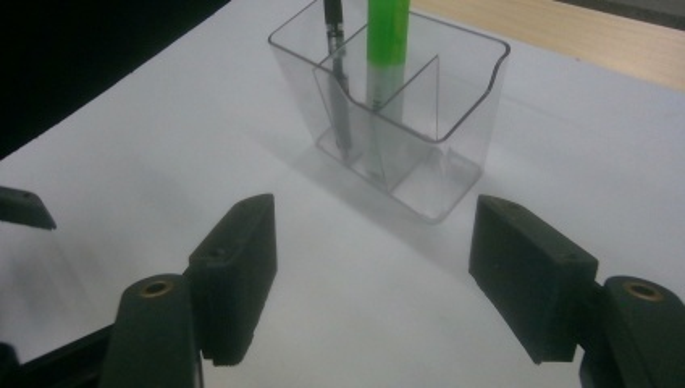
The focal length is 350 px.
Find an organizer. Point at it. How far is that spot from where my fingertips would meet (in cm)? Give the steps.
Where the fingertips would meet: pixel (369, 214), depth ≈ 11.2 cm
Organizer: pixel (409, 141), depth ≈ 18.0 cm
Ahead = object depth − fingertip depth = 18.0 − 11.2 = 6.8 cm
Right of the fingertips ≈ 2.6 cm
Down from the fingertips ≈ -3.3 cm
Distance = √(ahead² + right² + down²) = √(6.8² + 2.6² + (-3.3)²) = 8.0 cm
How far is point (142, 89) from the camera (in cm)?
39.4
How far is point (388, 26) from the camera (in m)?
0.199
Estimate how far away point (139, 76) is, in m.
0.409
